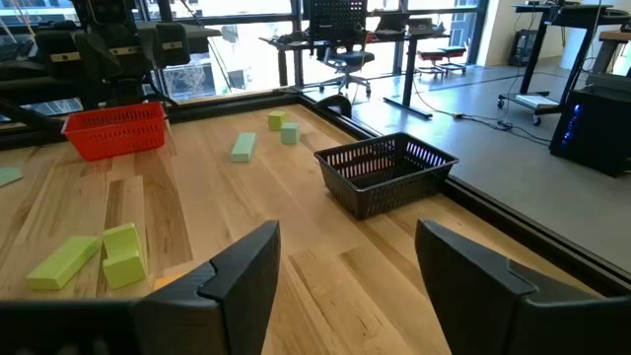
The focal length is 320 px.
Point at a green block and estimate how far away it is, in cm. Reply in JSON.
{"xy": [246, 141], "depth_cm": 57.2}
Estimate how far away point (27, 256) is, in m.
0.34
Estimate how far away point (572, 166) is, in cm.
234.9
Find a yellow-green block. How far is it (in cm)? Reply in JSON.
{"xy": [49, 277], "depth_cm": 29.1}
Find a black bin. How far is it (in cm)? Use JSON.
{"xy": [386, 171], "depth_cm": 49.2}
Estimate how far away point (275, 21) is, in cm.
346.1
